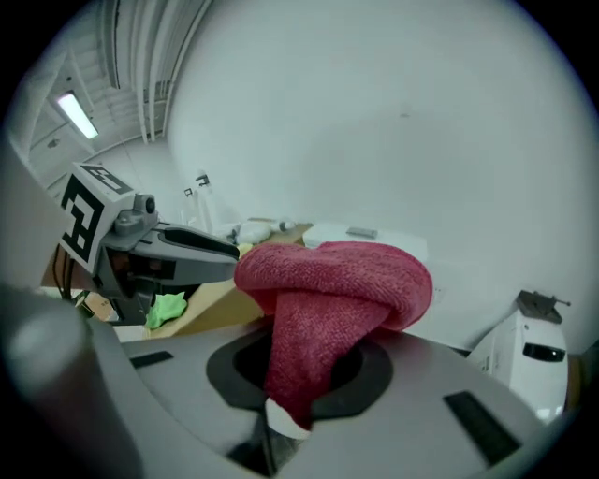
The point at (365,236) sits 0.359 m from the camera.
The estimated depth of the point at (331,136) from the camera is 0.438 m.
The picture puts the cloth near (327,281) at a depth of 0.061 m.
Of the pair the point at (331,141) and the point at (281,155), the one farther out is the point at (281,155).
